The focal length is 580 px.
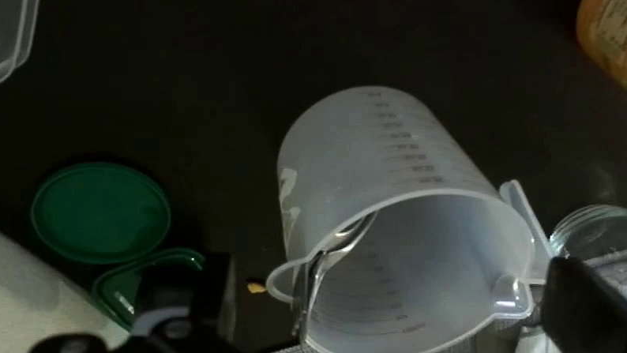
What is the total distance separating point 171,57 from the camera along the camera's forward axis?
0.309m

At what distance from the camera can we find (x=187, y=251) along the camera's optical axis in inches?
15.85

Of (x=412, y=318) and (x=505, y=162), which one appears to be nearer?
(x=412, y=318)

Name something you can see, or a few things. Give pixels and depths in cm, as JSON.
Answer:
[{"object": "green lid", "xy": [101, 213], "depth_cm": 36.7}]

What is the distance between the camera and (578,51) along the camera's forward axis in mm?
361

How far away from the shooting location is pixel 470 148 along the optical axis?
1.293 ft

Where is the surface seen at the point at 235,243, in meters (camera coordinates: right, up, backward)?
(-0.056, -0.048, -0.409)

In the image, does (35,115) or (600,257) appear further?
(600,257)

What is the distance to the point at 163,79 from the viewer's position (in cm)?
31.6

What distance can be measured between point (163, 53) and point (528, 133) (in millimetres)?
242

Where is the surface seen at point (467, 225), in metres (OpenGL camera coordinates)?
(0.089, -0.029, -0.342)

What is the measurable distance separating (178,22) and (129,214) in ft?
0.451

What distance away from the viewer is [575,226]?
17.90 inches

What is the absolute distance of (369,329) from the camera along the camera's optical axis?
1.144ft

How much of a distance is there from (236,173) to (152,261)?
0.098 metres

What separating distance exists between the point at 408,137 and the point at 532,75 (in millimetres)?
122

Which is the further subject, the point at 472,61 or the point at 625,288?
the point at 625,288

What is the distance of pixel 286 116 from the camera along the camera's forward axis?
34.8 centimetres
